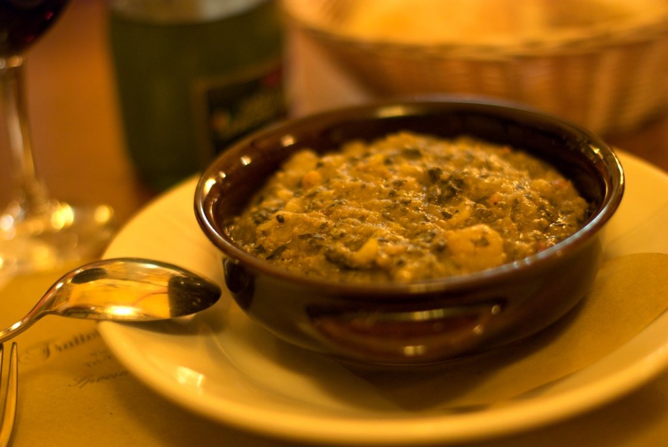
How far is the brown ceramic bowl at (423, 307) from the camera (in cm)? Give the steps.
Opposite edges: (202, 232), (626, 183)
Real span ≈ 15.1 cm
Span in pixels = √((626 - 202)² + (232 - 183)²) = 427 px
Focal length ≈ 1150 px
Depth = focal length · real span / span in pixels = 1150 · 15.1 / 427 = 40.7 cm
